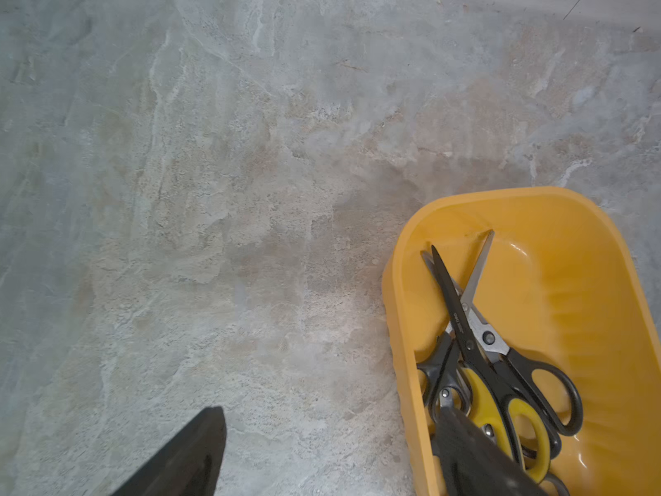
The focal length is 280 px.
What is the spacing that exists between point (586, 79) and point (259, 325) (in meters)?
0.394

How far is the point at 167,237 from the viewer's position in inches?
8.68

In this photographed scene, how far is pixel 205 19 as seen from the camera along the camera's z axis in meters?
0.267

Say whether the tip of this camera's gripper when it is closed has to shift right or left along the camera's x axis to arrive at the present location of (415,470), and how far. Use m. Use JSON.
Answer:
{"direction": "right", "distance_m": 0.055}

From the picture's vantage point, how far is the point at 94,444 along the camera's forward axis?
0.185 metres

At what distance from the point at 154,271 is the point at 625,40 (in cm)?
51.7

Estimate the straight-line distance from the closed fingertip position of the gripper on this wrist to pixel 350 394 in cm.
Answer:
12.3

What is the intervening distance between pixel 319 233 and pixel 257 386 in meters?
0.119

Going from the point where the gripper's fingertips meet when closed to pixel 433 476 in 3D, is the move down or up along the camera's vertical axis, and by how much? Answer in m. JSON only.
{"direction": "down", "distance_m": 0.060}

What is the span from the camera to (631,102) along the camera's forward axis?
0.287 m

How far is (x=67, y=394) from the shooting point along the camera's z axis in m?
0.191

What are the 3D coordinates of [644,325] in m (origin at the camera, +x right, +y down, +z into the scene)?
(0.199, 0.046, 0.171)

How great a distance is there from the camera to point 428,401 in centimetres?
20.3

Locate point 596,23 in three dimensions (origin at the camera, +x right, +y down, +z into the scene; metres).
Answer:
(0.290, -0.228, 0.306)

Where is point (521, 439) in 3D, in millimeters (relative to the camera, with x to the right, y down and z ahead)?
(143, 134, 200)

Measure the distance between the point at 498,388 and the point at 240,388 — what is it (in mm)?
189

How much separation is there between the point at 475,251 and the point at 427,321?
7.0cm

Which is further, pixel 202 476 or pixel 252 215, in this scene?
pixel 252 215

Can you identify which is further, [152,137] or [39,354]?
[152,137]

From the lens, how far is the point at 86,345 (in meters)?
0.198

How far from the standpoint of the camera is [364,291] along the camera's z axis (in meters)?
0.223

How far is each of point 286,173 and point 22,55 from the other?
240mm

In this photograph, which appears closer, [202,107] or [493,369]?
[493,369]

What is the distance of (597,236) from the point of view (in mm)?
190

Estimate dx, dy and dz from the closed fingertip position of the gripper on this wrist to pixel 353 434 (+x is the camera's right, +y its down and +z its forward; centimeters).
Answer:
(1.6, 7.4, 10.5)
